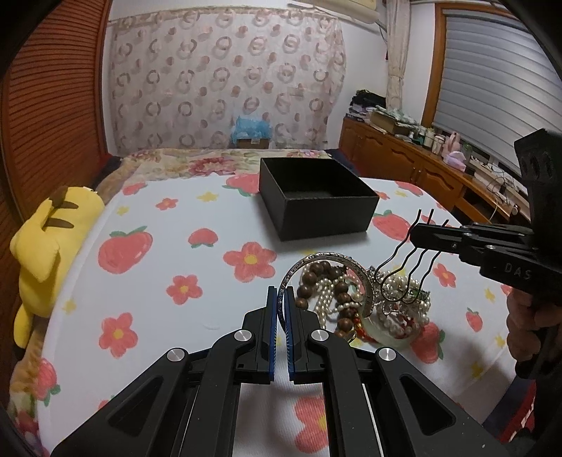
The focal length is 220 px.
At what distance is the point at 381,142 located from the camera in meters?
1.594

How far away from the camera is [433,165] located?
44.61 inches

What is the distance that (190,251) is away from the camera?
228 millimetres

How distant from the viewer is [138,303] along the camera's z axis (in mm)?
166

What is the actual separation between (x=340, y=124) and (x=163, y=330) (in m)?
2.476

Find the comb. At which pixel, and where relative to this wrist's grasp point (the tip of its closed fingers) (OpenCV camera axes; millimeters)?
(404, 267), offset (157, 1, 110)

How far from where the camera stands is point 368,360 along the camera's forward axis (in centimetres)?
6.5

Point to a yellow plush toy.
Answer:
(46, 239)

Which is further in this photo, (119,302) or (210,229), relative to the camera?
(210,229)

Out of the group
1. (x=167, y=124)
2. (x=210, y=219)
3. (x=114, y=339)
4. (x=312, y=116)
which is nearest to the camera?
(x=114, y=339)

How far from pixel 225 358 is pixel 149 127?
2.264m

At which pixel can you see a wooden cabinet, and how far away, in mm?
(404,158), 1382 mm

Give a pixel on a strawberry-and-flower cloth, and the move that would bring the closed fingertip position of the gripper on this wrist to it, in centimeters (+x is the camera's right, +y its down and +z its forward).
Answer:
(158,253), offset (-13.9, -1.8, 8.8)

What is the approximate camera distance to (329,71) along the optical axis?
1.645 m

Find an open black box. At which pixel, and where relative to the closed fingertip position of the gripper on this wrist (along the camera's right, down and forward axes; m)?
[316, 211], offset (0.040, -0.066, 0.107)

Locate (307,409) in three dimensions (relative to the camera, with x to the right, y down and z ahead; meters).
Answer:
(0.019, 0.122, 0.119)

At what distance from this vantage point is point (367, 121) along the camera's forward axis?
1728 mm

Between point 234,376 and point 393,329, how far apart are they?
0.158 meters

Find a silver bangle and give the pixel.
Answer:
(327, 256)

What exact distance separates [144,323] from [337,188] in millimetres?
325

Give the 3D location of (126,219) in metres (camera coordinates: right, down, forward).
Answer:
(-0.224, -0.028, 0.256)

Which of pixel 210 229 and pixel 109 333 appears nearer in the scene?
pixel 109 333

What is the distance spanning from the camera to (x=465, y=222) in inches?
41.14
